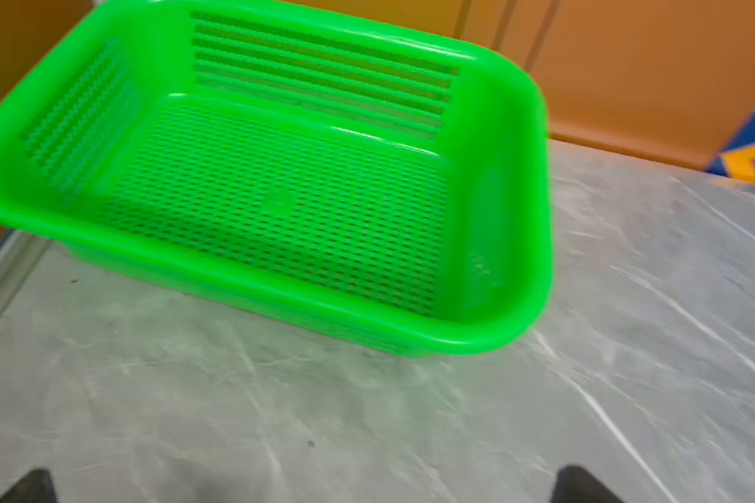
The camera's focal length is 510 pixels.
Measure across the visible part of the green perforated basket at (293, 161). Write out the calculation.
Actual span ~ 36.9 cm
Edges: (22, 80), (548, 232)
Span in pixels = sqrt((548 - 22)**2 + (232 - 80)**2) = 548 px
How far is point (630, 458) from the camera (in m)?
0.325
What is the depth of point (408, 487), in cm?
30.7
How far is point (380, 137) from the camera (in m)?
0.478
